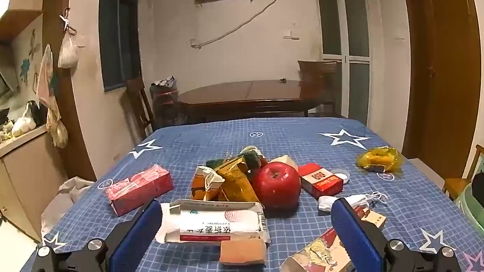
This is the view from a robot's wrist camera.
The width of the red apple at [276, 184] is 7.6 centimetres.
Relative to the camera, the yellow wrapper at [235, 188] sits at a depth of 30.9 centimetres.
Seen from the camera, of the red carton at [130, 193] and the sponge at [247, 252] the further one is the red carton.
